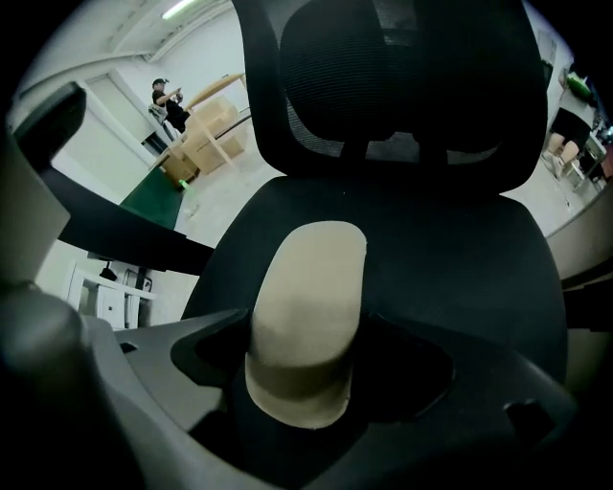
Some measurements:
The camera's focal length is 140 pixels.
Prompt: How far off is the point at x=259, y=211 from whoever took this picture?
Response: 20.1 cm

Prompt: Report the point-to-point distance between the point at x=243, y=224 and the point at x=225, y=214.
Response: 99.3 cm

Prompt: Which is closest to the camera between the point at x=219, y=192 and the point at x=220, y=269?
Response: the point at x=220, y=269

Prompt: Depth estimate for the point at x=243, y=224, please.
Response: 19.4 cm

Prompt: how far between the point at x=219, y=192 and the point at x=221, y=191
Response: 2.6 cm

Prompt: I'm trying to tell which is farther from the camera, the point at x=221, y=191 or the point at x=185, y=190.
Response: the point at x=185, y=190

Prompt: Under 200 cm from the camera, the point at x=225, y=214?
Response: yes

